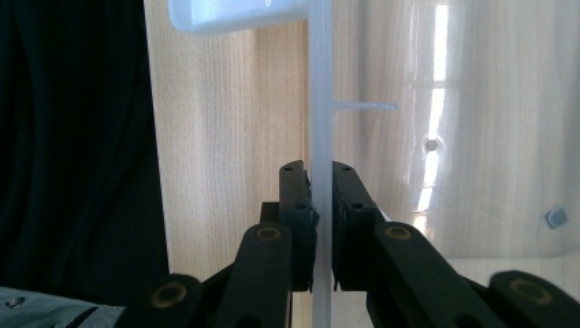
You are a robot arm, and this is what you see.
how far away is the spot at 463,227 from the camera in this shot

The distance from the camera to the spot at 463,227 is 179mm.

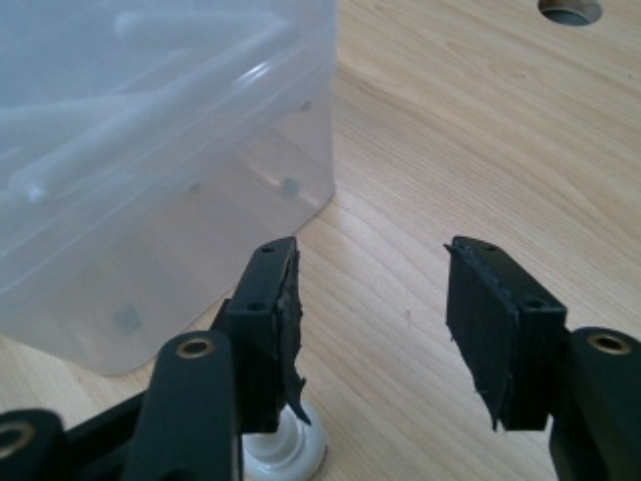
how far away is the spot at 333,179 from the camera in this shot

The distance from the camera to the spot at 333,179 is 259mm.

